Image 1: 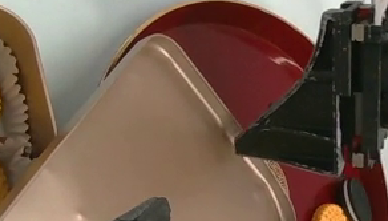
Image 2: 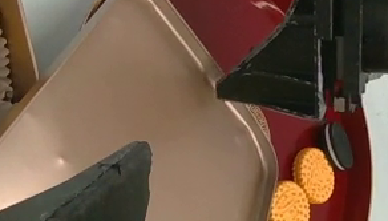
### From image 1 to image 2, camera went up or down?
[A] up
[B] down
[B]

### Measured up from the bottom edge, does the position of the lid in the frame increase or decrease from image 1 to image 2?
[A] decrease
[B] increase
[B]

